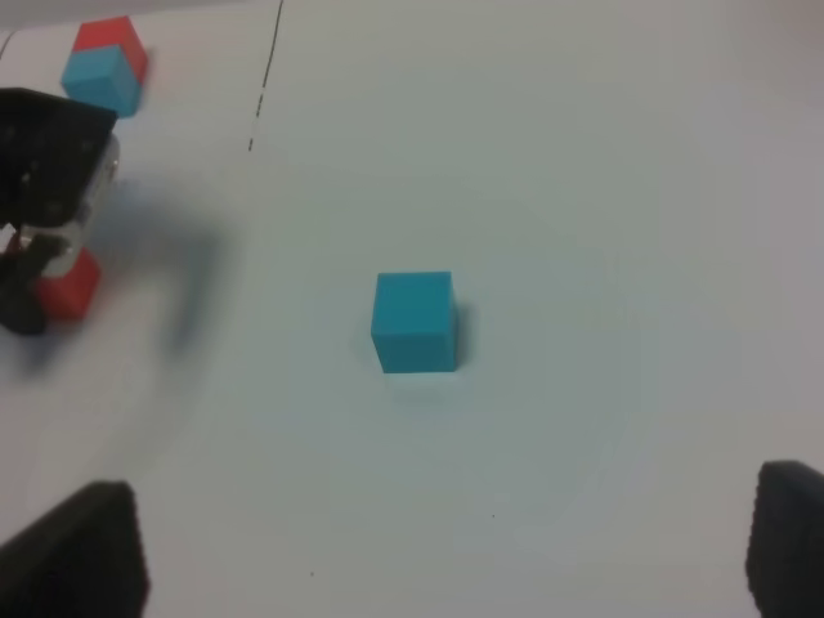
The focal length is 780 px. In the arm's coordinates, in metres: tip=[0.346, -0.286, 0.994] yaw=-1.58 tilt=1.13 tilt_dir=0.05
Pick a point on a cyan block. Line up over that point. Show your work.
Cyan block: pixel (413, 314)
Spot straight below the gripper: below the image
Error right in the image: about -0.019 m
Error up in the image: about 0.212 m
Image right, in the arm's axes = (cos(yaw), sin(yaw)) = (cos(-1.58), sin(-1.58)) = (-0.009, -1.000)
Image up, in the arm's axes = (-sin(yaw), cos(yaw)) = (1.000, -0.009)
Move = error right * image right + error up * image up = -0.019 * (-0.009, -1.000) + 0.212 * (1.000, -0.009) = (0.212, 0.017) m
New position = tip + move = (0.346, -0.286) + (0.212, 0.017) = (0.558, -0.269) m
Length of the move = sqrt(0.212^2 + 0.017^2) = 0.213 m
Lined up before the move (within 0.02 m)? 0.213 >= 0.02, so no
